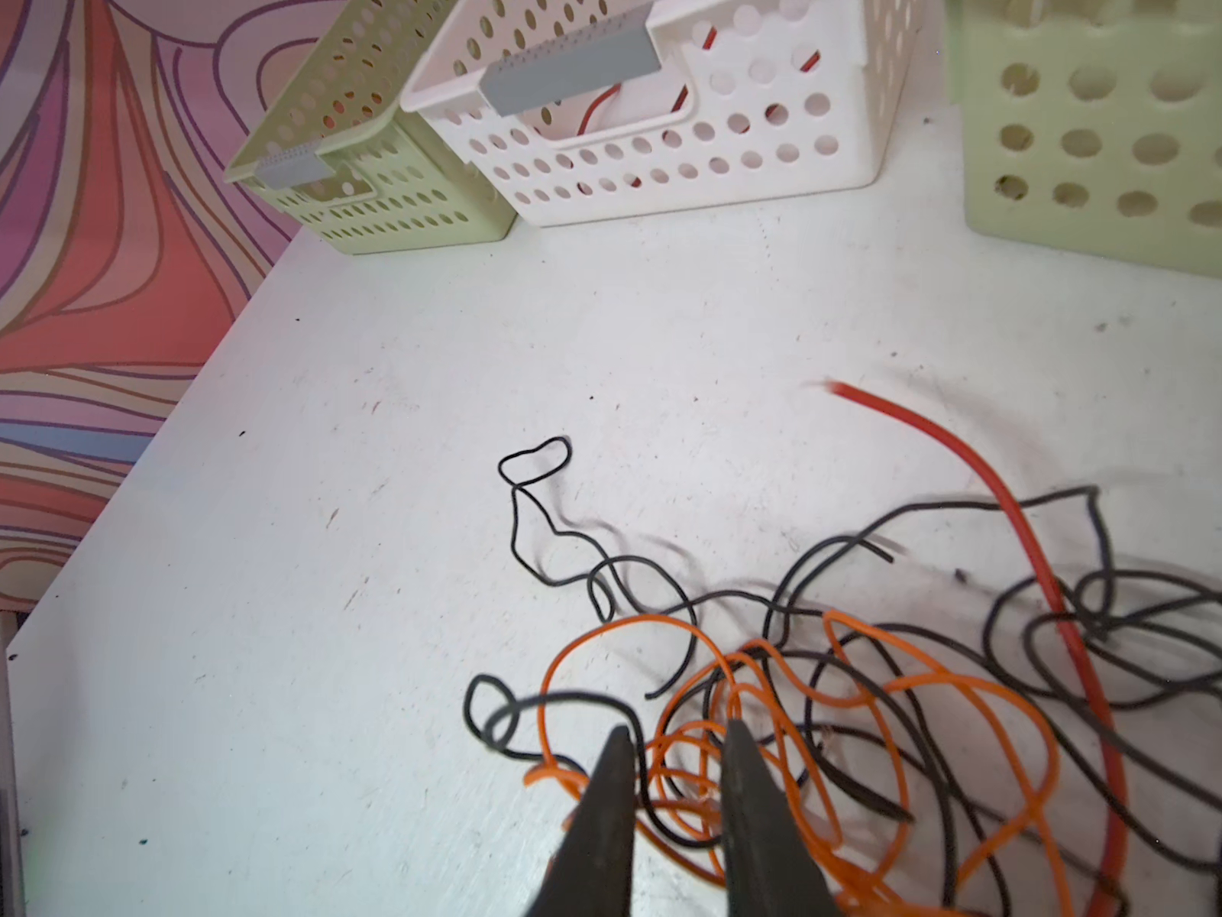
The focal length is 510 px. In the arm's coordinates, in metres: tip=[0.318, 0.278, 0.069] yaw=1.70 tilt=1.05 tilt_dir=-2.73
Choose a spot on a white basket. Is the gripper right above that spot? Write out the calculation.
White basket: pixel (778, 128)
Going straight down, the gripper lands at: (759, 754)
Offset right in the picture ≈ 0.038 m
Offset up in the picture ≈ 0.186 m
Picture right, in the arm's axes = (cos(yaw), sin(yaw)) = (cos(1.70), sin(1.70)) = (-0.129, 0.992)
Picture up, in the arm's axes = (-sin(yaw), cos(yaw)) = (-0.992, -0.129)
Move = offset right · picture right + offset up · picture up = 0.038 · (-0.129, 0.992) + 0.186 · (-0.992, -0.129) = (-0.189, 0.014) m
New position = tip + move = (0.318, 0.278) + (-0.189, 0.014) = (0.129, 0.292) m
Distance to move = √((-0.189)² + 0.014²) = 0.190 m
Lined up (within 0.02 m)? 0.190 ≥ 0.02, so no
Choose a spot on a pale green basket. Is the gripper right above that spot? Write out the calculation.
Pale green basket: pixel (381, 189)
Going straight down, the gripper lands at: (759, 754)
Offset right in the picture ≈ -0.183 m
Offset up in the picture ≈ 0.273 m
Picture right, in the arm's axes = (cos(yaw), sin(yaw)) = (cos(1.70), sin(1.70)) = (-0.129, 0.992)
Picture up, in the arm's axes = (-sin(yaw), cos(yaw)) = (-0.992, -0.129)
Move = offset right · picture right + offset up · picture up = -0.183 · (-0.129, 0.992) + 0.273 · (-0.992, -0.129) = (-0.247, -0.217) m
New position = tip + move = (0.318, 0.278) + (-0.247, -0.217) = (0.071, 0.061) m
Distance to move = √((-0.247)² + (-0.217)²) = 0.329 m
Lined up (within 0.02 m)? 0.329 ≥ 0.02, so no
